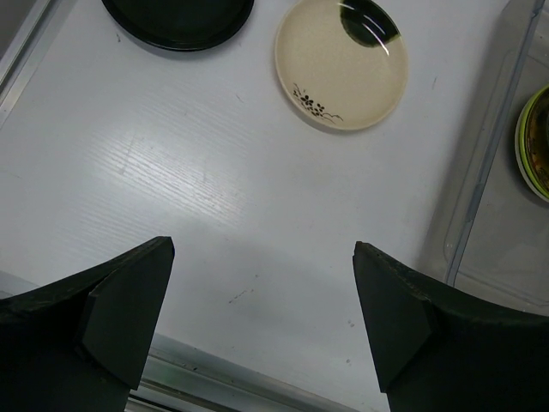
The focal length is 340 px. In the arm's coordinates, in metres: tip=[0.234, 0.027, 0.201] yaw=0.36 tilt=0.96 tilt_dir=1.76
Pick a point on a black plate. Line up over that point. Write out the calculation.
Black plate: at (177, 13)
Going straight down, the gripper lands at: (224, 236)
Offset right in the picture ≈ -0.049 m
Offset up in the picture ≈ 0.218 m
Picture right, in the arm's axes = (cos(yaw), sin(yaw)) = (cos(0.36), sin(0.36)) = (0.936, 0.352)
Picture up, in the arm's axes = (-sin(yaw), cos(yaw)) = (-0.352, 0.936)
Move = offset right × picture right + offset up × picture up = -0.049 × (0.936, 0.352) + 0.218 × (-0.352, 0.936) = (-0.123, 0.187) m
Target = tip + move = (0.234, 0.027) + (-0.123, 0.187) = (0.111, 0.214) m
Length of the move = √((-0.123)² + 0.187²) = 0.224 m
Lined up before moving (within 0.02 m)? 0.224 ≥ 0.02, so no
